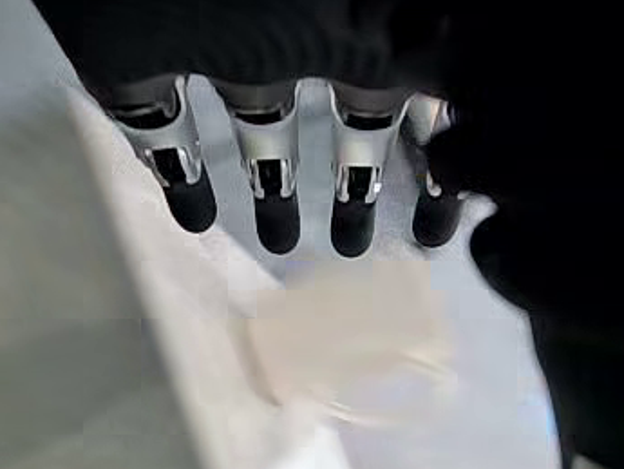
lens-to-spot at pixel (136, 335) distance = 27.1 cm
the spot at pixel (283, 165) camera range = 15.9 cm
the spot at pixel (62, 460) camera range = 26.4 cm
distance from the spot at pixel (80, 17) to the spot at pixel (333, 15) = 3.2 cm
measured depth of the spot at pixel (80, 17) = 7.7 cm
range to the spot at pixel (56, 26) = 8.0 cm
